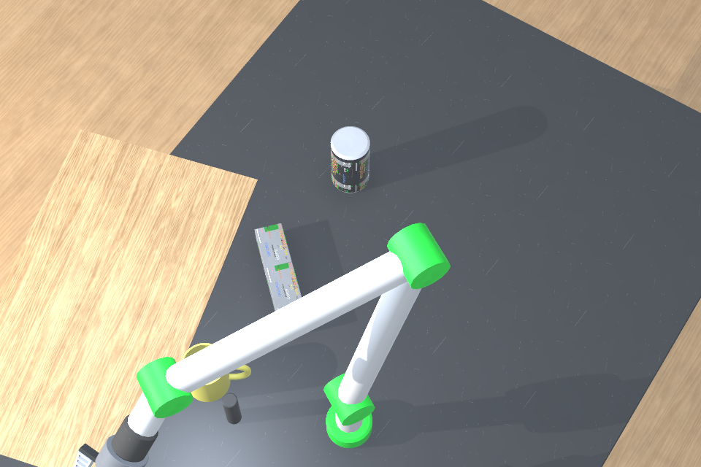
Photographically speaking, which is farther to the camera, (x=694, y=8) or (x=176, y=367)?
(x=694, y=8)

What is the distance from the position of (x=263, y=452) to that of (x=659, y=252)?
0.750 meters

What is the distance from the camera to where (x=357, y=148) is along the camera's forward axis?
6.772ft

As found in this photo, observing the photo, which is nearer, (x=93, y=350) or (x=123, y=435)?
(x=123, y=435)

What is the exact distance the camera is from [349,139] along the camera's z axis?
6.797 ft

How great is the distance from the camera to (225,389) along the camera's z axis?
1987mm

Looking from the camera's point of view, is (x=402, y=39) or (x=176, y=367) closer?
(x=176, y=367)

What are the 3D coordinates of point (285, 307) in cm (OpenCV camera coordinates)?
(-8.3, 9.4, 157.1)

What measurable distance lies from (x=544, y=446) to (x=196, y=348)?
571 mm

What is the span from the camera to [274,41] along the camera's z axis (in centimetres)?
231.1

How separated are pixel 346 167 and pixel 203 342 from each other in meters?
0.376

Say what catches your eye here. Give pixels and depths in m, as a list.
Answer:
- cylinder (231,408): 1.905 m

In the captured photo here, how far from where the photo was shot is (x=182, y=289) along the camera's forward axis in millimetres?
2081

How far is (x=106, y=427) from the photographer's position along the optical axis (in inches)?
77.61

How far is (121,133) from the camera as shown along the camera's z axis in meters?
2.949

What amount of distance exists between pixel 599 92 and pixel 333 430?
0.811 metres

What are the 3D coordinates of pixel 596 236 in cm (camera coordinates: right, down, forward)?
(42.3, 0.4, 212.7)

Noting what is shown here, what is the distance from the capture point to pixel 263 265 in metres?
2.090
